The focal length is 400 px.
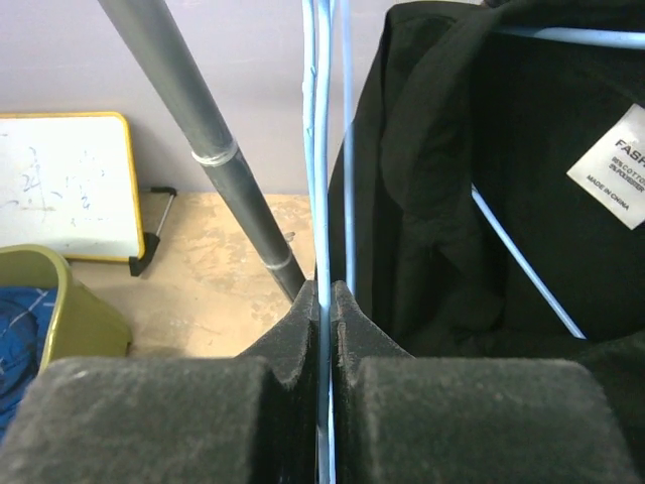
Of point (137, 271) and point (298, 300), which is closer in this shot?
point (298, 300)

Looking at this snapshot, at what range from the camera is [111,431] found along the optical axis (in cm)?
3.0

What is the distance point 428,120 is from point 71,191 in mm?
575

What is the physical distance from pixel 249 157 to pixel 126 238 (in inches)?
8.46

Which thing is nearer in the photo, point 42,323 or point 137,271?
point 42,323

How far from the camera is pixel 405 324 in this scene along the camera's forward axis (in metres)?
0.358

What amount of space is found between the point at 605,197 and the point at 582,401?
0.133m

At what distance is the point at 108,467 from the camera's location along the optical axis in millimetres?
29

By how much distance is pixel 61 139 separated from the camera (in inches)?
21.77

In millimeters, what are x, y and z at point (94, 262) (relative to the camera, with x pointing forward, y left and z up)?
(623, 373, -24)

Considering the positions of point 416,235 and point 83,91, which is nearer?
point 416,235

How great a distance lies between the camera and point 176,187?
67.1 centimetres

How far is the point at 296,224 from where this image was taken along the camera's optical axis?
613 mm

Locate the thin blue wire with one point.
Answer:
(324, 151)

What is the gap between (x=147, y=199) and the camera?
2.200 feet

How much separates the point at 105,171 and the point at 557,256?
1.888 ft

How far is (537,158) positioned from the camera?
0.538ft

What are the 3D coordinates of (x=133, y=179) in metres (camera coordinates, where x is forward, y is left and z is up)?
(0.551, 0.274, 0.094)
